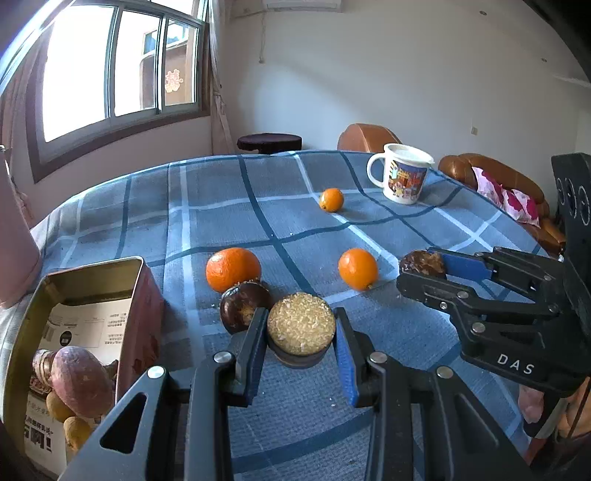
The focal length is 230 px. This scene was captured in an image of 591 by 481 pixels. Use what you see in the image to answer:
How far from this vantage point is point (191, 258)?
0.732 ft

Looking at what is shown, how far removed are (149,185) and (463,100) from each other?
9.838 feet

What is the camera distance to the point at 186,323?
0.16 meters

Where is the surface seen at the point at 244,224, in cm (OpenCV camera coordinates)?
(-6.9, -3.9, 28.8)

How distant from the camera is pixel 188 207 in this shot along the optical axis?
300 mm

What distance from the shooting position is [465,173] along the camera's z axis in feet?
5.73

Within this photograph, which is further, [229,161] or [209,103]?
[209,103]

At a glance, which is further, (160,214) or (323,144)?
(323,144)

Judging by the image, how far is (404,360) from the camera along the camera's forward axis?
0.15m

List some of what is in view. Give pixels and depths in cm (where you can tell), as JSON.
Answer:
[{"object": "halved dark fruit", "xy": [301, 328], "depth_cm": 10.3}, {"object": "large orange", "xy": [233, 268], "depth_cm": 17.2}, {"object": "whole dark brown fruit", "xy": [240, 305], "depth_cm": 15.1}, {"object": "blue checked tablecloth", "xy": [229, 207], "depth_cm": 31.3}, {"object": "open metal tin", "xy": [89, 269]}]

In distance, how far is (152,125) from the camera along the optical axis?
3.805 ft

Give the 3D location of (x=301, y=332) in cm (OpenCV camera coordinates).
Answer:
(0.2, 3.6, 10.1)

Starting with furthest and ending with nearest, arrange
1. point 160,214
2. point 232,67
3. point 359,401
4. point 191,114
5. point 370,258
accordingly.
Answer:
point 232,67 > point 191,114 > point 160,214 > point 370,258 > point 359,401

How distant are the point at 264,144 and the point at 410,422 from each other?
6.901ft

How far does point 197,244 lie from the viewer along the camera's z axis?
24.1cm

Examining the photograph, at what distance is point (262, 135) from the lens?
2066 mm

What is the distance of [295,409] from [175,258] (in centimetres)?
19.5

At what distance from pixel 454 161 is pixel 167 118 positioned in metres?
2.71
